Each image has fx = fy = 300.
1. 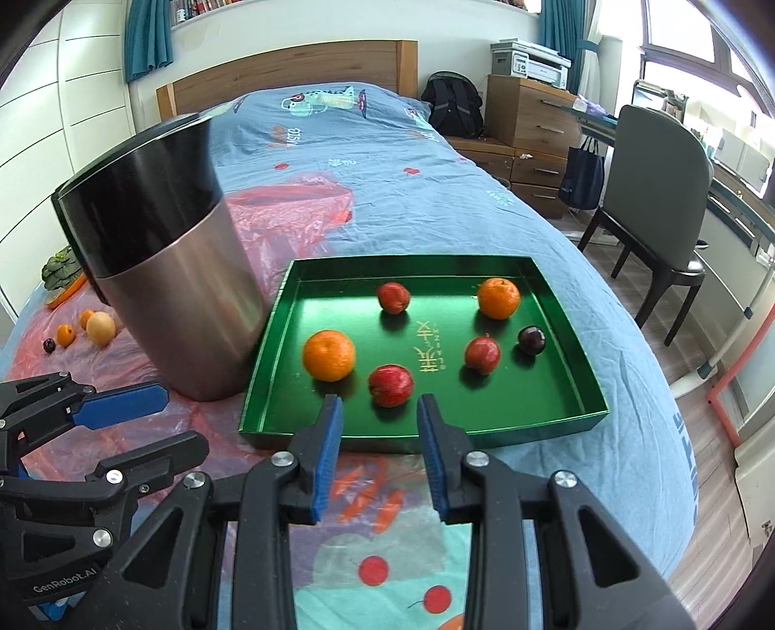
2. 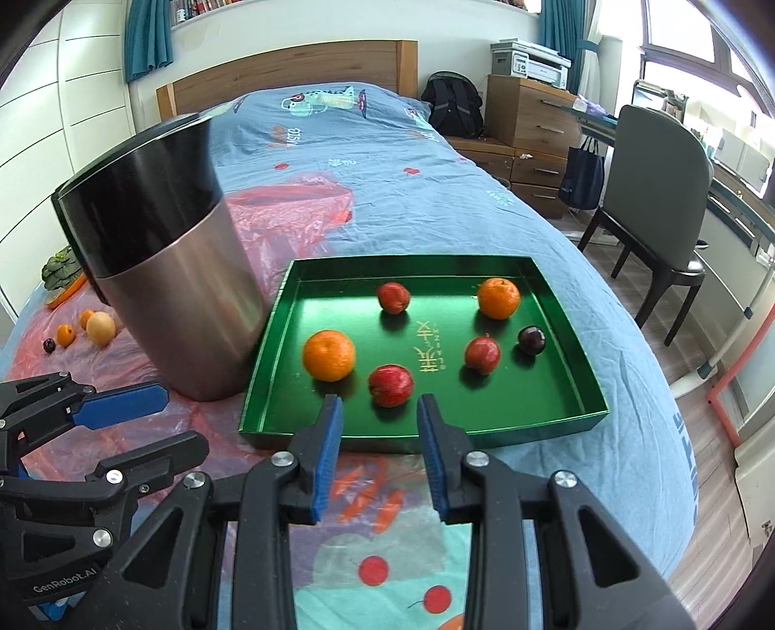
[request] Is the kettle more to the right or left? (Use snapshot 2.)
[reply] left
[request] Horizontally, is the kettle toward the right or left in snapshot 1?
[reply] left
